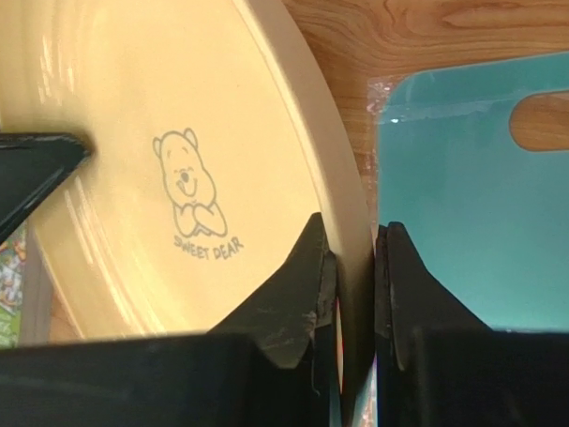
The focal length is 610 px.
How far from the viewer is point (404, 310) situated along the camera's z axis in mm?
88

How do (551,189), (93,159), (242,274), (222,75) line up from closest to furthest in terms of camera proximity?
(222,75)
(242,274)
(93,159)
(551,189)

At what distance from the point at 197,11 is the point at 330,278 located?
3.98 inches

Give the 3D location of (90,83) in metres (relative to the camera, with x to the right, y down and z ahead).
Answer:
(-0.072, -0.049, 0.233)

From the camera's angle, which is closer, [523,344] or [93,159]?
[523,344]

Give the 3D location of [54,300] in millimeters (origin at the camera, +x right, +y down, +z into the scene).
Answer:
(-215, 81, 615)

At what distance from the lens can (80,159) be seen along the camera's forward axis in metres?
0.248

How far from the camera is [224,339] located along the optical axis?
0.037m

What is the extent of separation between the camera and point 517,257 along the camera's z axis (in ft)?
1.005

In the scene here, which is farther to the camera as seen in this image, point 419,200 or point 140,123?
point 419,200

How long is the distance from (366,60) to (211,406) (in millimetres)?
358

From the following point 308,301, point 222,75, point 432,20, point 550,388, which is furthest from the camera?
point 432,20

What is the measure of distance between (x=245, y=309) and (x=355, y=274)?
0.095 feet

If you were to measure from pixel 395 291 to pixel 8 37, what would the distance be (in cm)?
19.8

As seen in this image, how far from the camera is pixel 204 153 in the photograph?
0.194 metres

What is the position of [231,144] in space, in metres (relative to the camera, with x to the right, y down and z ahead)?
(-0.015, -0.021, 0.182)

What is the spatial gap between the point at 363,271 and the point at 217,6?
0.088 meters

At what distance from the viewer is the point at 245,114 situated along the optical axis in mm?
172

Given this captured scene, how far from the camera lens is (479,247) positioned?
1.054ft

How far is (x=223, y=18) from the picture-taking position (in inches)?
6.42

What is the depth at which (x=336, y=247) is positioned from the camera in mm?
116

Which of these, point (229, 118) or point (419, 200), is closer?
point (229, 118)
